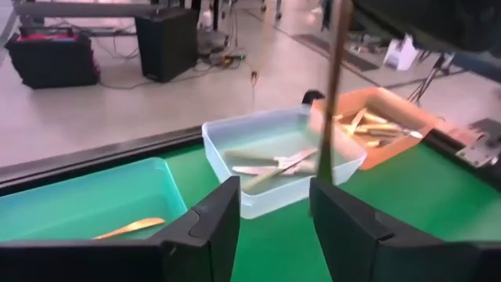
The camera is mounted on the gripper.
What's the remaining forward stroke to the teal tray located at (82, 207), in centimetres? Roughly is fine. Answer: 21
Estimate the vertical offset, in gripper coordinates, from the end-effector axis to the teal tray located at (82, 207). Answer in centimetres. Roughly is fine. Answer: down 15
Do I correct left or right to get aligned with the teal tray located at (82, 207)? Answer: left
